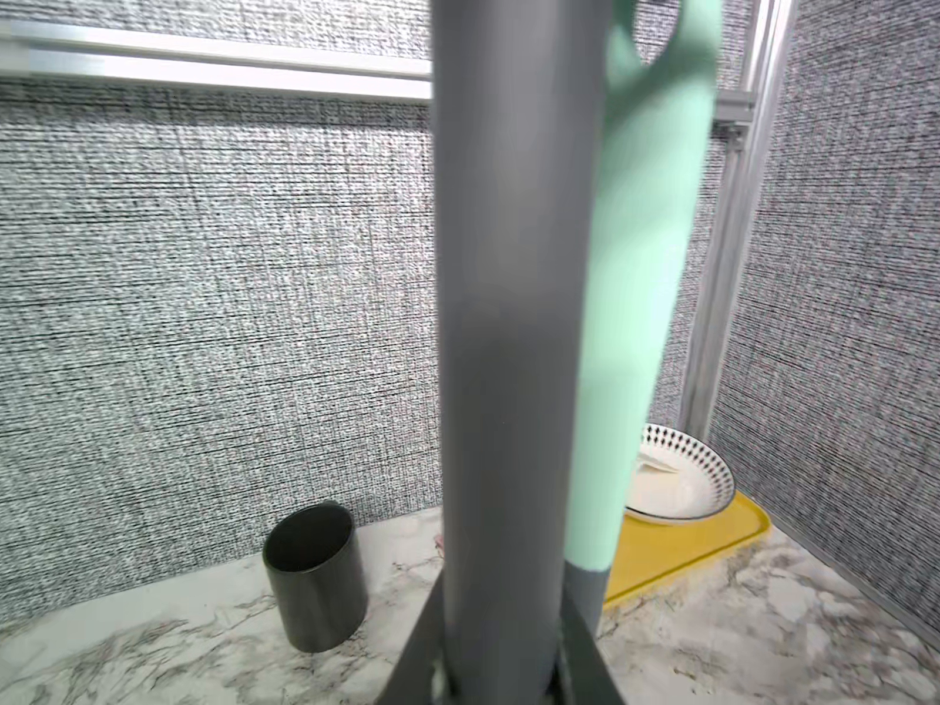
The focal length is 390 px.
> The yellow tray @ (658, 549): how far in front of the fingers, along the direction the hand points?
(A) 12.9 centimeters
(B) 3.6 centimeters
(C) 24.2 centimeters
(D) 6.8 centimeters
(C)
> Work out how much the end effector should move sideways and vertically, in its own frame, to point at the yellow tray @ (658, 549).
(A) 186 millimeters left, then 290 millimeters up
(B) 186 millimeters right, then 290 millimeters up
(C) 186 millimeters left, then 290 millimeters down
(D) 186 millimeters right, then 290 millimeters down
(D)
